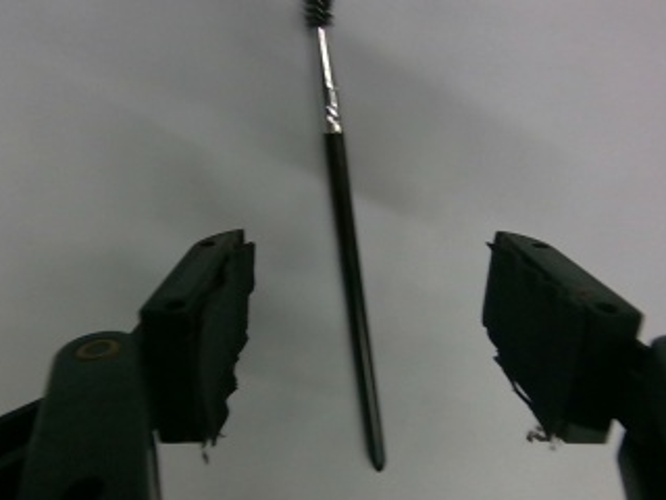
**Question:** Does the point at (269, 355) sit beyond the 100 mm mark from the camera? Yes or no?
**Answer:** yes

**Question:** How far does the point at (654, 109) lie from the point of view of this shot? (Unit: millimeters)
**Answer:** 171 mm

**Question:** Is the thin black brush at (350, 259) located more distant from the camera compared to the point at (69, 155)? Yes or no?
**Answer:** yes

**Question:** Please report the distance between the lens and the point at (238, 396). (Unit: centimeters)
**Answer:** 14.4 cm

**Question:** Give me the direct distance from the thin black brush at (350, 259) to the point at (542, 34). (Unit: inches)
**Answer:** 4.0 in

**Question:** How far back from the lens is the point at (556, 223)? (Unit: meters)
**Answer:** 0.167 m

